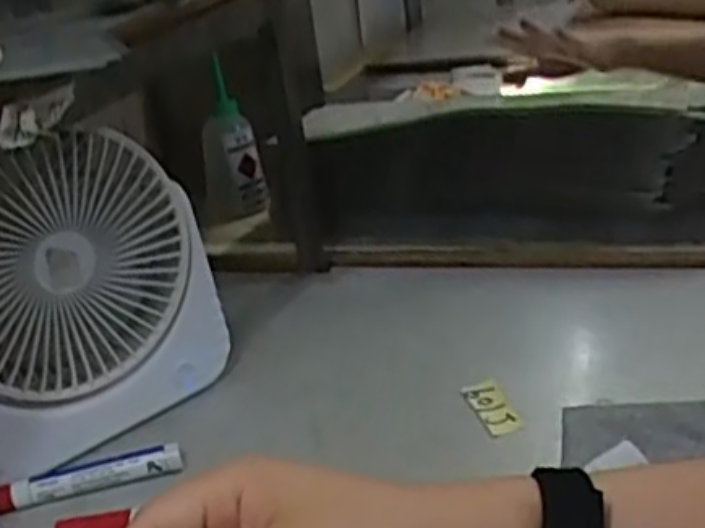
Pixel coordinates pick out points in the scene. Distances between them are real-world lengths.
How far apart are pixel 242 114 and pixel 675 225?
0.432m

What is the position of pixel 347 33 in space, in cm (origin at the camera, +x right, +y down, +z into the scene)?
(-0.8, -37.0, 151.5)

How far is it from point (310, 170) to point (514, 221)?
0.597 feet

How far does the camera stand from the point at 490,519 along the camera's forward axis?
353 mm

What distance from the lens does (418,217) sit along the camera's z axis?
0.890 metres

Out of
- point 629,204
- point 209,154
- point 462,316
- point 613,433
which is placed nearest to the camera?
point 613,433

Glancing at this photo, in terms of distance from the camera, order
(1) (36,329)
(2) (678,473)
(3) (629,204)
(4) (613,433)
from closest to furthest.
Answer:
(2) (678,473)
(4) (613,433)
(1) (36,329)
(3) (629,204)

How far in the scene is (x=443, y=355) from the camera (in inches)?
25.20

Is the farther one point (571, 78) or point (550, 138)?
point (571, 78)

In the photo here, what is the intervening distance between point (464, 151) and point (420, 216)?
0.415ft

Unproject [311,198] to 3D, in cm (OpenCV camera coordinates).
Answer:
(-3.6, -5.8, 83.4)

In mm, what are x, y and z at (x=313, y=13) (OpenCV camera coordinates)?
(-57, -369, 1391)

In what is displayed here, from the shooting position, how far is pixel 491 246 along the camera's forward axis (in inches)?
32.68

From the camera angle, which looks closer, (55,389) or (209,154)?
(55,389)

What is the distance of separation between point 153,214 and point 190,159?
40.2 cm

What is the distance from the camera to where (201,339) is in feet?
2.102

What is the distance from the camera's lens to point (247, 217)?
0.988 metres

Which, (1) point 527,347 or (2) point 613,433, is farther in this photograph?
(1) point 527,347

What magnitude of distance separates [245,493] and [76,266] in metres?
0.255

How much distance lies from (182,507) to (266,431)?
0.740 feet

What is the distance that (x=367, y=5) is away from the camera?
1.642 m

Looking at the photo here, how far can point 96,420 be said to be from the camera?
0.594 metres

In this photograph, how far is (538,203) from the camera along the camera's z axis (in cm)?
78.3
